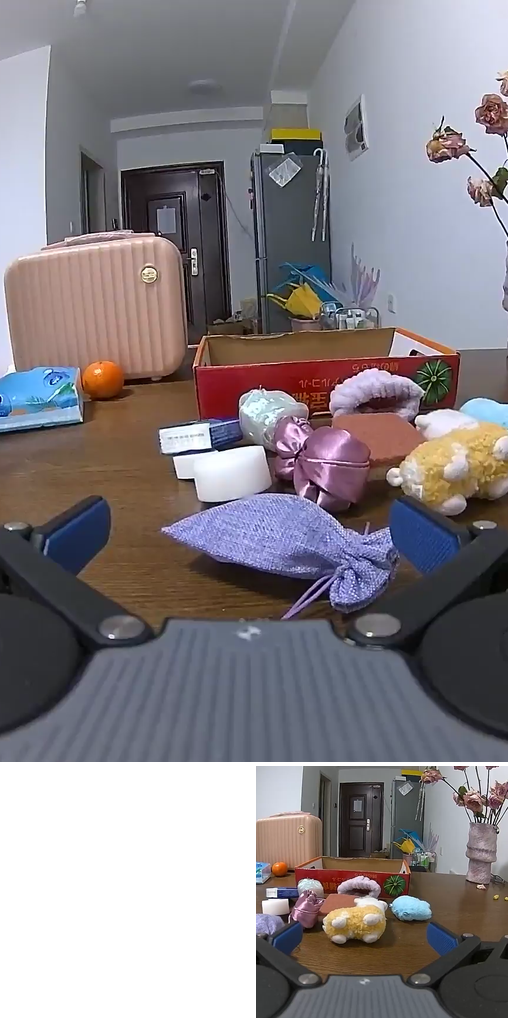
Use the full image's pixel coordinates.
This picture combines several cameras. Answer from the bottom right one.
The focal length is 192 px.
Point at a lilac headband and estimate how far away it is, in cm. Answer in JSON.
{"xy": [359, 888], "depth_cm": 45.0}
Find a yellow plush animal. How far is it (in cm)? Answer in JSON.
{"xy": [356, 923], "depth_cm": 29.4}
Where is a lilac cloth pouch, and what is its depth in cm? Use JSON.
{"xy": [258, 925], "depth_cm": 25.9}
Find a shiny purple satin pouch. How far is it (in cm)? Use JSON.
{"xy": [307, 909], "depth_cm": 33.1}
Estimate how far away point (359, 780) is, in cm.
456.8
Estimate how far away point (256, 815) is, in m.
2.858
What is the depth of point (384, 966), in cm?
24.9
